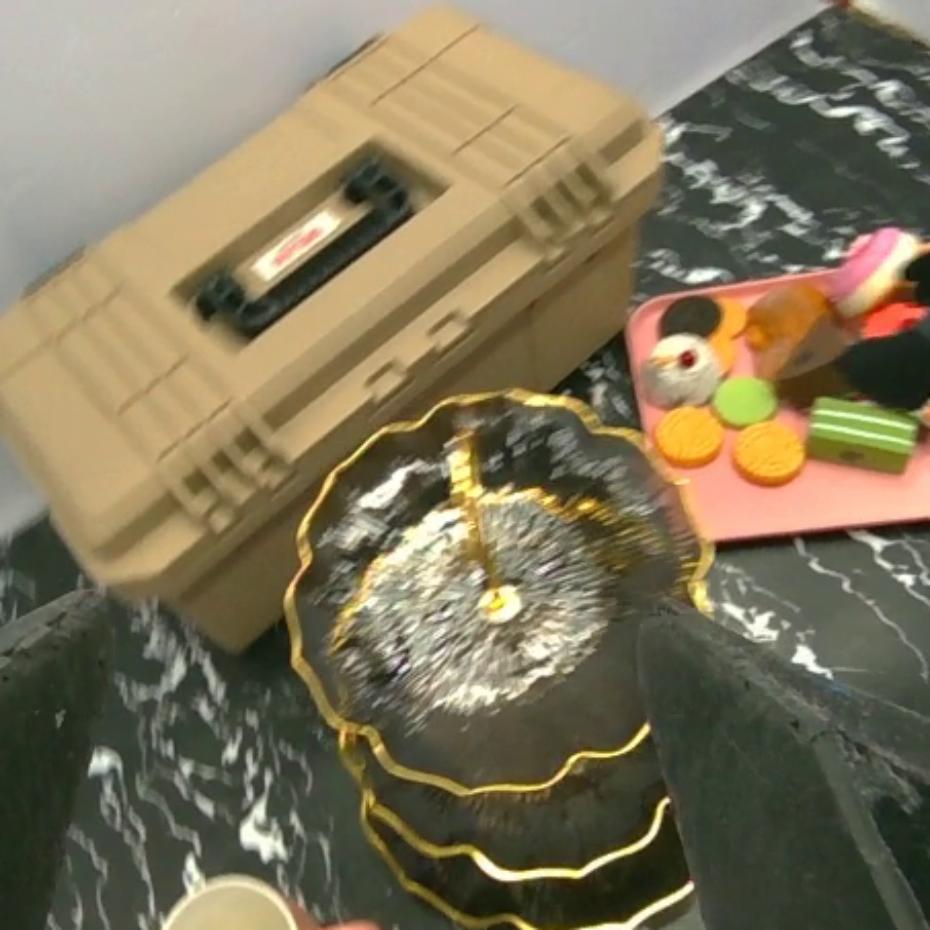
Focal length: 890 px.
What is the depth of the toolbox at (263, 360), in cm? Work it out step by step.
Real span ≈ 42.4 cm
Endpoints: (60, 532), (596, 82)
Apparent span = sqrt((596 - 60)^2 + (532 - 82)^2) = 700 px
Distance from the camera = focal length * real span / apparent span = 890 * 42.4 / 700 = 53.9 cm
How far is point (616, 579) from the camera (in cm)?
33.6
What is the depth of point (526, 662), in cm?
34.1
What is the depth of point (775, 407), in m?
0.64
